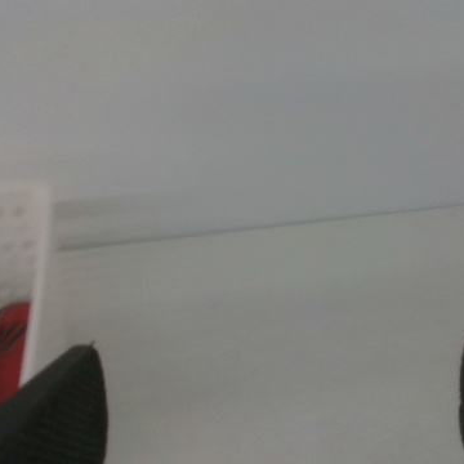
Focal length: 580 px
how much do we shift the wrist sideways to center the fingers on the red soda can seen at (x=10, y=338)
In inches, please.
left: 8.0in
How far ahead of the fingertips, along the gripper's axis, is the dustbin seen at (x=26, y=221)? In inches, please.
13.4in
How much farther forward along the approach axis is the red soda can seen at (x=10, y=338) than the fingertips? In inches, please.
12.0in
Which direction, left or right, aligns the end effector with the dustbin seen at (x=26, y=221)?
left
